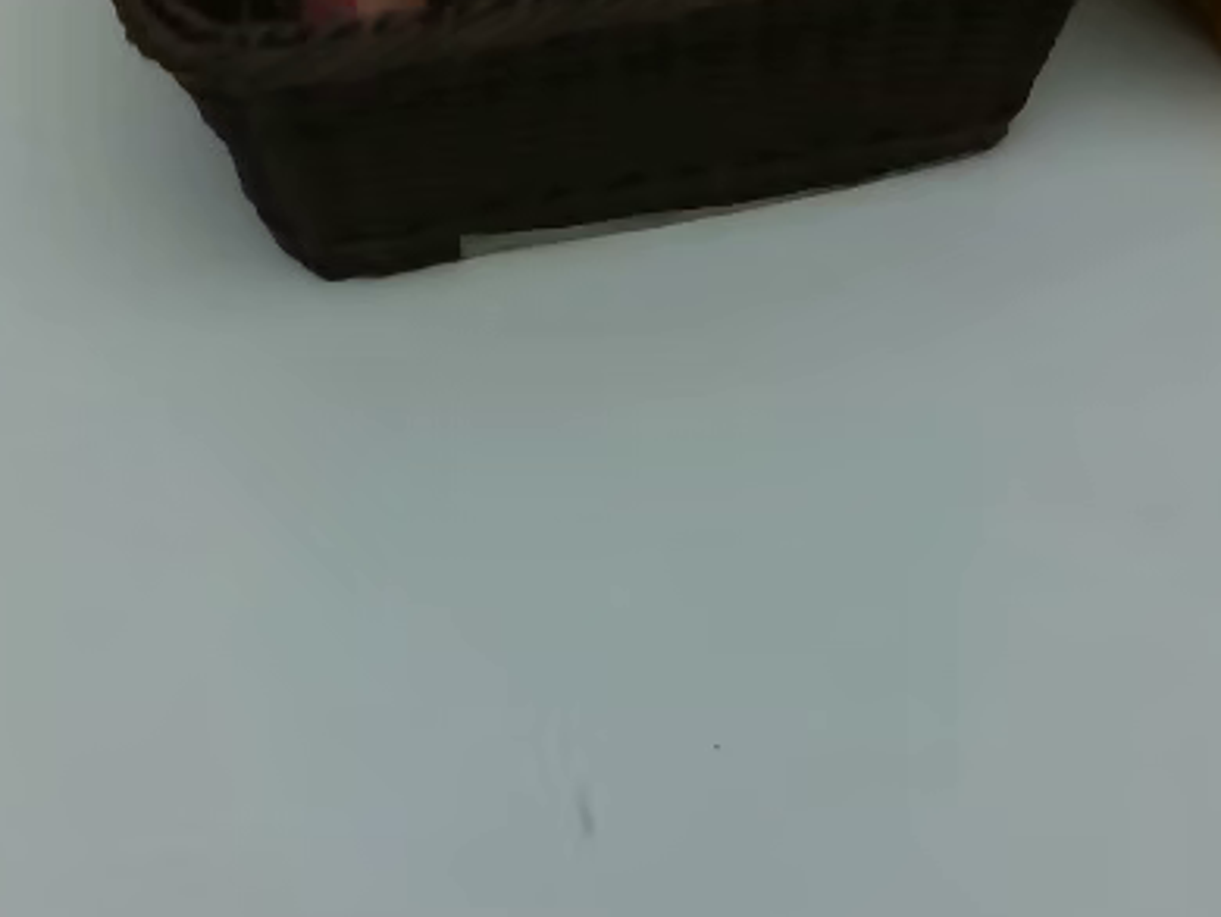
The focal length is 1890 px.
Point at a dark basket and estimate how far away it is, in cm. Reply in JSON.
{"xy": [637, 101], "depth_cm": 53.8}
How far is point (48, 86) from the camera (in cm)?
61.8
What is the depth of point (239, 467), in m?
0.525
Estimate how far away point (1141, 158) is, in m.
0.617
